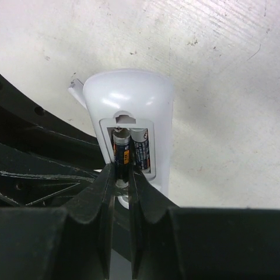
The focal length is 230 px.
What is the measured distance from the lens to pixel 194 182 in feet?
1.180

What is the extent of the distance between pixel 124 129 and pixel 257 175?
268mm

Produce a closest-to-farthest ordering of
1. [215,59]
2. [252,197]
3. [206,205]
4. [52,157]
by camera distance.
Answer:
[52,157] < [215,59] < [252,197] < [206,205]

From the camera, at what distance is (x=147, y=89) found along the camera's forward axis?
10.5 centimetres

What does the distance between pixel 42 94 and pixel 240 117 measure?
12.30 inches

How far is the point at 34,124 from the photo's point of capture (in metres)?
0.154

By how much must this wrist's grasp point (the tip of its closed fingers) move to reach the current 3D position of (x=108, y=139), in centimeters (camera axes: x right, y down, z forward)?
(-0.5, -1.8, -2.3)

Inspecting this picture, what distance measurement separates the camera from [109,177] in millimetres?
112

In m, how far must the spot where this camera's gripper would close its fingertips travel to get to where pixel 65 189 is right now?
0.053

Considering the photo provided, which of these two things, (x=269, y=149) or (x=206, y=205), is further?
(x=206, y=205)

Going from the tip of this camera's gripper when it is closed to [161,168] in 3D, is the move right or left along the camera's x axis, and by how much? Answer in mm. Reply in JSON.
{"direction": "right", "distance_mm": 26}

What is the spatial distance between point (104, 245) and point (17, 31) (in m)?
0.403

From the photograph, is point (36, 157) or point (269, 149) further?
point (269, 149)

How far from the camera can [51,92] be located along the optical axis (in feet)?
1.240

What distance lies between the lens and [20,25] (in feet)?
1.142

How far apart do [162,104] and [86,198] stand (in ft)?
0.177

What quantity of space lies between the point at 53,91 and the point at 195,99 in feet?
0.752

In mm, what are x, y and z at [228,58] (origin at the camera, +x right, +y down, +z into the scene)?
(107, -98, 282)

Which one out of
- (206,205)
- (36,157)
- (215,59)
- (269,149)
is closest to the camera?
(36,157)

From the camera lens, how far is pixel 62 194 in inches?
6.90

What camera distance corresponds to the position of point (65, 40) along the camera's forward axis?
335 millimetres

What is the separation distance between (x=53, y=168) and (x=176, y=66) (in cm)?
22.0

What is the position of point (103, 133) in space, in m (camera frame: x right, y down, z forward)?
(-0.020, -0.003, 0.124)

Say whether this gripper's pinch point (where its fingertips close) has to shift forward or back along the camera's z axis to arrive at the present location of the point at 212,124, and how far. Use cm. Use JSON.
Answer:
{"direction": "forward", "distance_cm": 16.9}

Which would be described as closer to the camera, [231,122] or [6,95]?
[6,95]

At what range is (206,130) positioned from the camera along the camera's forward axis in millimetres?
323

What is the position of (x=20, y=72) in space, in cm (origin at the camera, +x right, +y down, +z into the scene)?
(-20.6, -11.6, 38.2)
